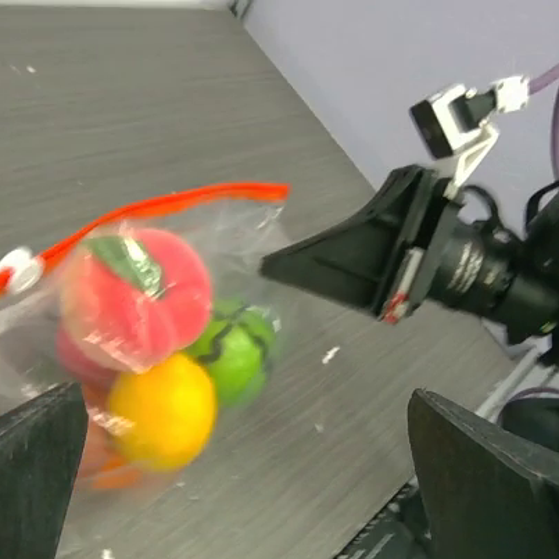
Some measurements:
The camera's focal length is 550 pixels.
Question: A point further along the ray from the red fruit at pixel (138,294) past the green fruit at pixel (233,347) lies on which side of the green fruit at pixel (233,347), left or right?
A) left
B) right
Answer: B)

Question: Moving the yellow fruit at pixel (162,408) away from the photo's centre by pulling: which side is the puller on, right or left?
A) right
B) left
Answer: B)

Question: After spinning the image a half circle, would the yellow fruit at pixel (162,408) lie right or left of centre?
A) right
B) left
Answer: A)

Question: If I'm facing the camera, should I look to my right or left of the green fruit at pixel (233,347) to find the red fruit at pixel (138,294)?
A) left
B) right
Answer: B)

